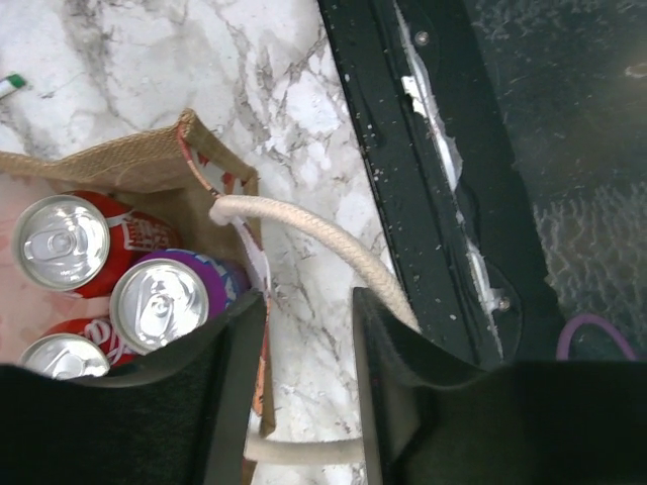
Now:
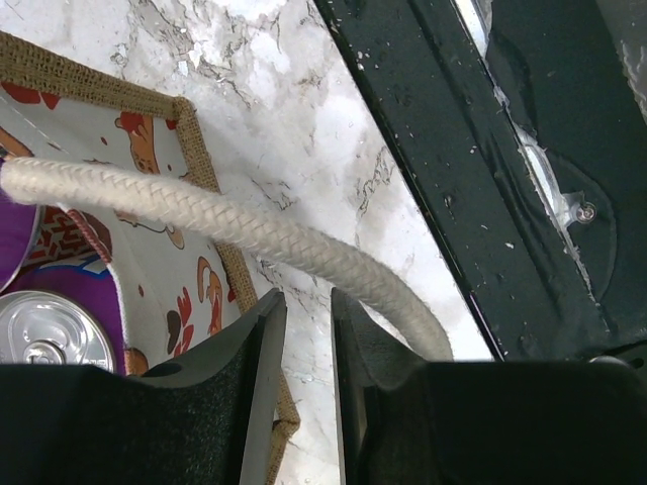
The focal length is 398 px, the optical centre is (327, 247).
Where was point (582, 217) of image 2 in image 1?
[501, 307]
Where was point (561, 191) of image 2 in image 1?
[490, 286]
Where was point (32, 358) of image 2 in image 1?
[154, 303]
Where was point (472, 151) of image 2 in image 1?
[437, 248]
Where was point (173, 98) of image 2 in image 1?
[249, 167]
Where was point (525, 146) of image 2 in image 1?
[471, 252]
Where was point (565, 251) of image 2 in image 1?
[488, 328]
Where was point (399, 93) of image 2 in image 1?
[397, 201]
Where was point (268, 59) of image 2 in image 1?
[317, 159]
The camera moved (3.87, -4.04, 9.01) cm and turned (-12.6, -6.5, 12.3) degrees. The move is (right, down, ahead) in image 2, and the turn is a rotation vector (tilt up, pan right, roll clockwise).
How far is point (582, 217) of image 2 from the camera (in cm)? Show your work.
Same point in image 1: (501, 307)
Lens distortion: small
Corrected for the turn = (501, 307) rotated by (12.6, 6.5, -12.3) degrees = (558, 175)
Parallax in y = 175 - 217 = -42 px
Pixels from centre = 175 - 247 = -72 px
Depth = (focal length × move down - pixels from centre × move ahead) / parallax = (398 × (-4.04) - (-72) × 9.01) / (-42) = (-1607.92 - (-648.72)) / (-42) = -959.2 / (-42) = 22.8 cm
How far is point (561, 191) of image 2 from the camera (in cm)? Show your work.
Same point in image 1: (490, 286)
Lens distortion: small
Corrected for the turn = (490, 286) rotated by (12.6, 6.5, -12.3) degrees = (543, 155)
Parallax in y = 155 - 191 = -36 px
Pixels from centre = 155 - 247 = -92 px
Depth = (focal length × move down - pixels from centre × move ahead) / parallax = (398 × (-4.04) - (-92) × 9.01) / (-36) = (-1607.92 - (-828.92)) / (-36) = -779 / (-36) = 21.6 cm
